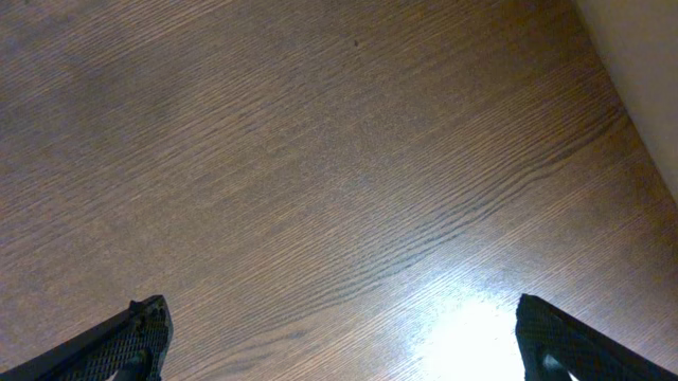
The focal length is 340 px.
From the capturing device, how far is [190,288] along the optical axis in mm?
284

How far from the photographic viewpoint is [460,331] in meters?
0.308

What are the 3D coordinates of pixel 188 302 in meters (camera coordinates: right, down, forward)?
(-0.122, 0.094, 0.283)

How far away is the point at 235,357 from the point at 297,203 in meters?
0.139

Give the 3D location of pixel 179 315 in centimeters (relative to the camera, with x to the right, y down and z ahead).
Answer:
(-12.9, 10.5, 28.3)

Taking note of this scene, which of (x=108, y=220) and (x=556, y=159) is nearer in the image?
(x=108, y=220)

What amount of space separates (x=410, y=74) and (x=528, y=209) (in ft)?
0.541

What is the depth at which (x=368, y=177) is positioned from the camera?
30.1cm

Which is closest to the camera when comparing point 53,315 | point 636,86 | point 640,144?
point 53,315

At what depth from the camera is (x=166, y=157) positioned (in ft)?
0.927

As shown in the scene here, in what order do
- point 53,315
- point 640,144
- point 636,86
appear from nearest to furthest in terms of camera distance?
point 53,315 < point 636,86 < point 640,144

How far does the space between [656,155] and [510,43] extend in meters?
0.178

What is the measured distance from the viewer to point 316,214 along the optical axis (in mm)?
296

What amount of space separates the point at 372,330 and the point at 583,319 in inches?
8.02

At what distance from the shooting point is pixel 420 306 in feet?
0.999

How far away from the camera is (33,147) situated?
27.1 centimetres

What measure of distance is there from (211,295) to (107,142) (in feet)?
0.498

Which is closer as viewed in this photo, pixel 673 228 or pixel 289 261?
pixel 289 261

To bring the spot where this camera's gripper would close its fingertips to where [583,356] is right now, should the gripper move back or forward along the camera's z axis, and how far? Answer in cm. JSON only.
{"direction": "back", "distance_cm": 2.8}

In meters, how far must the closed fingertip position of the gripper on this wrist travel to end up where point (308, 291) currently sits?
0.207

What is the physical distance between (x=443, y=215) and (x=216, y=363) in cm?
23.2

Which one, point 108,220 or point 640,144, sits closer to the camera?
point 108,220

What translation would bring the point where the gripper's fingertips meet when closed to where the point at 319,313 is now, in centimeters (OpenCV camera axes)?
(-1.4, 7.2, 20.0)

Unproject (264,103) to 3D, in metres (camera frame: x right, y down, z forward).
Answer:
(-0.061, -0.073, 0.292)

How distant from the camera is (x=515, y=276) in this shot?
315 millimetres

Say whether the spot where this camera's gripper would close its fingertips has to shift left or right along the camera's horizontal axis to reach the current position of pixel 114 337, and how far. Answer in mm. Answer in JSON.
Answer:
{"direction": "left", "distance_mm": 49}

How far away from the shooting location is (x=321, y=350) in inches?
11.60
